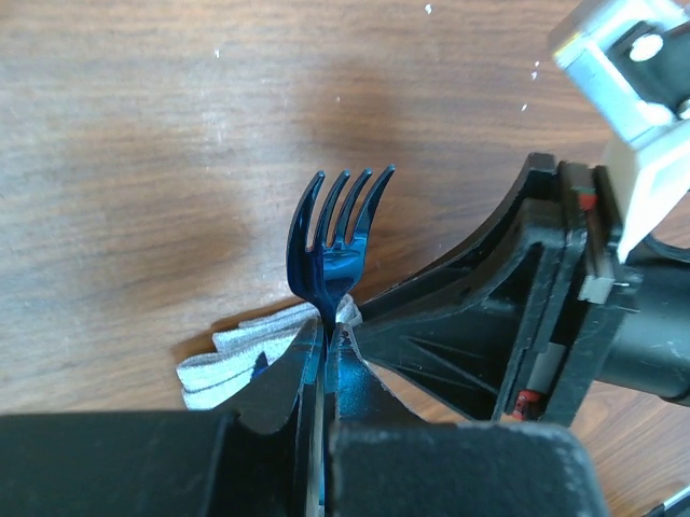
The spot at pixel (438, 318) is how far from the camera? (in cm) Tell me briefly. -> I'd estimate 16.8 cm.
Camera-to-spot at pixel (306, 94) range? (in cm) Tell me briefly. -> The spot at pixel (306, 94) sits about 19.8 cm away.
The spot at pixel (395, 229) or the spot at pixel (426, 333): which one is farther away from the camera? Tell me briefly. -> My answer is the spot at pixel (395, 229).
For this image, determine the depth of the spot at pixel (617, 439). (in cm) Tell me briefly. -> The camera is 39.6 cm from the spot at pixel (617, 439).
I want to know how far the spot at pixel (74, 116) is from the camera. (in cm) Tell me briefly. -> 16.2 cm, roughly.
